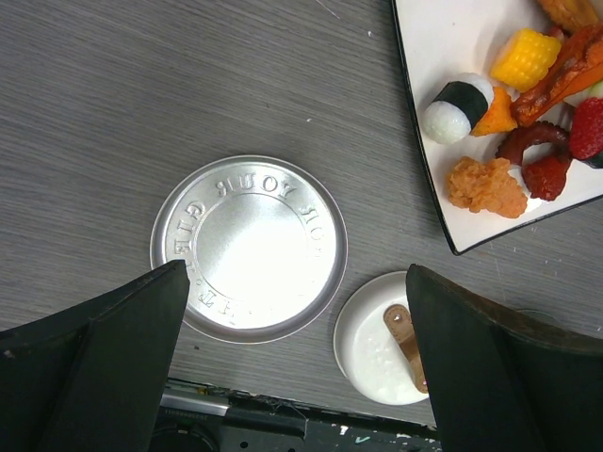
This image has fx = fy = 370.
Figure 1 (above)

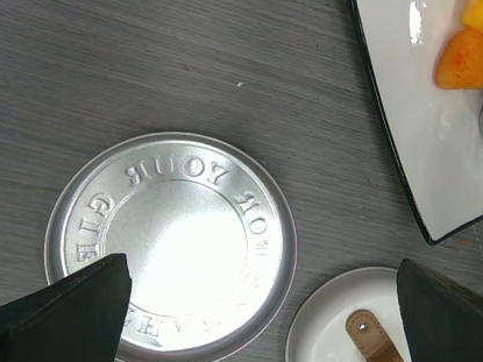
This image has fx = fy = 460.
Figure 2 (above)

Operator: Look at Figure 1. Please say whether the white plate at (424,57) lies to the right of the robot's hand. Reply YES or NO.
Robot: YES
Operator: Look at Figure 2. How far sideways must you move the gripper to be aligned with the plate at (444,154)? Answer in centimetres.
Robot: right by 10.7 centimeters
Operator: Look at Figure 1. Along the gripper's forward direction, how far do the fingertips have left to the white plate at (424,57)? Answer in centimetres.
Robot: 16.8 centimeters
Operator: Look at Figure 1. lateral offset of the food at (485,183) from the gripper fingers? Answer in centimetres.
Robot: right by 12.1 centimeters
